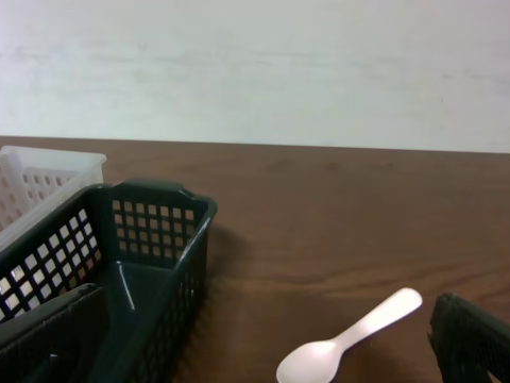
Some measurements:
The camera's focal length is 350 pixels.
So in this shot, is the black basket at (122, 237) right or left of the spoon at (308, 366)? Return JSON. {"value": "left"}
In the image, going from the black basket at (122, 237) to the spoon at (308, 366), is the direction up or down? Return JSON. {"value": "down"}
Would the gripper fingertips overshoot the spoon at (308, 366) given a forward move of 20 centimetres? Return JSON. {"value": true}
